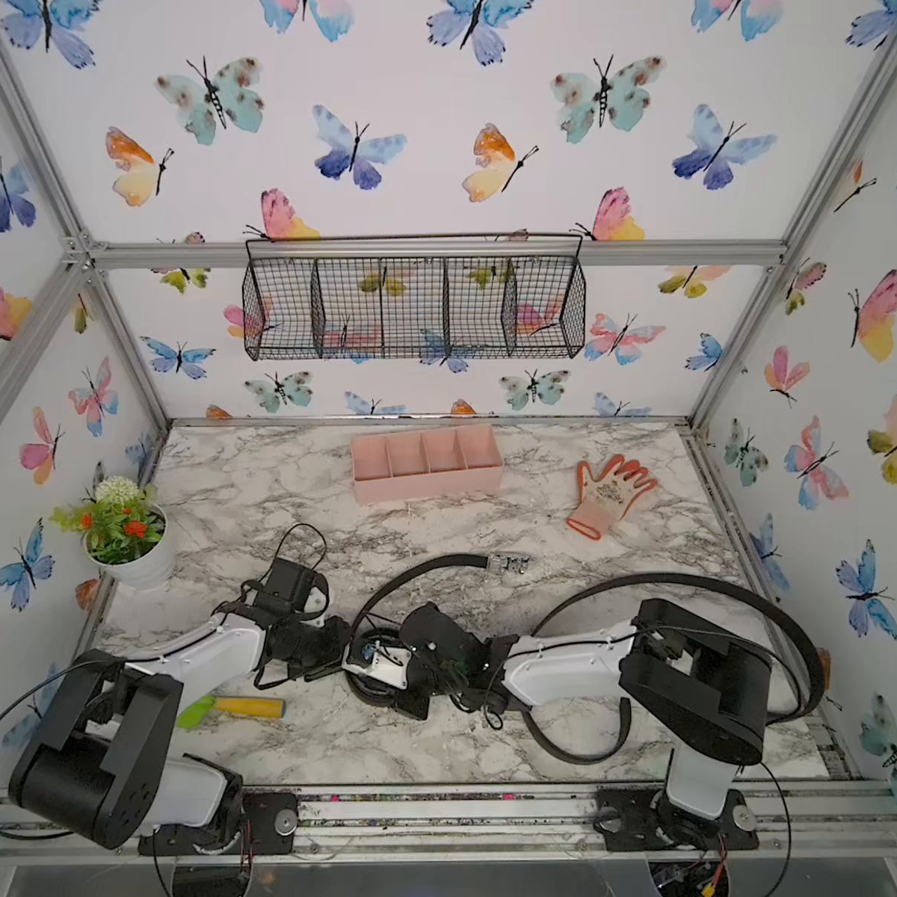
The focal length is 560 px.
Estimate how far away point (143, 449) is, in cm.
122.4
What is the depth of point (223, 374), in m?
1.195
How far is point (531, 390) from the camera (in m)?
1.236
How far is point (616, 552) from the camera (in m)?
1.027
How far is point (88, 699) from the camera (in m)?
0.451
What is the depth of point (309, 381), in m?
1.213
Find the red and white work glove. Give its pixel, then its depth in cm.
(603, 499), 108.9 cm
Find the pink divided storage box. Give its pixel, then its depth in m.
(434, 460), 1.165 m
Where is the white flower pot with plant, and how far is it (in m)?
(122, 523), 0.871 m
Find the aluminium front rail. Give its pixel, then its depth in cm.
(326, 813), 76.5 cm
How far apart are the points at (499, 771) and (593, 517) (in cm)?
48.6
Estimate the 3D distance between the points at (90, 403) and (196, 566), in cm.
35.4
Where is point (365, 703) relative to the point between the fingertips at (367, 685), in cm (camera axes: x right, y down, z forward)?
-0.2, 2.7, 0.0
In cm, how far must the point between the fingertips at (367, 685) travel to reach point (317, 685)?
8.1
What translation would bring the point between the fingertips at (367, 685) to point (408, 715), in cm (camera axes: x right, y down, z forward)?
6.1, 1.2, -7.8
